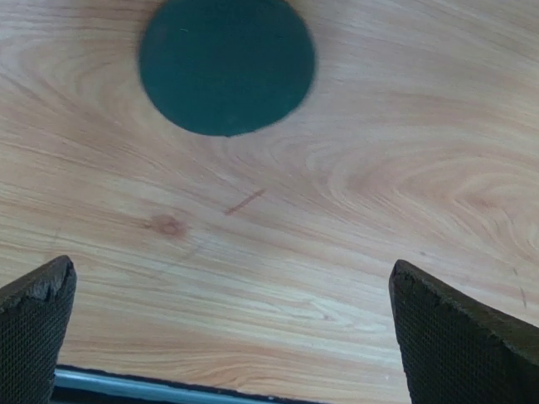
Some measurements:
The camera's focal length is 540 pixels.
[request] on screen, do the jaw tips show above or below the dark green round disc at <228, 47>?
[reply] below
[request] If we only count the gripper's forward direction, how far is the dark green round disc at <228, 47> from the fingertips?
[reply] about 5.3 cm
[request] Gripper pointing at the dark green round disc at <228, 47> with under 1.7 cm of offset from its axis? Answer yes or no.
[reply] no
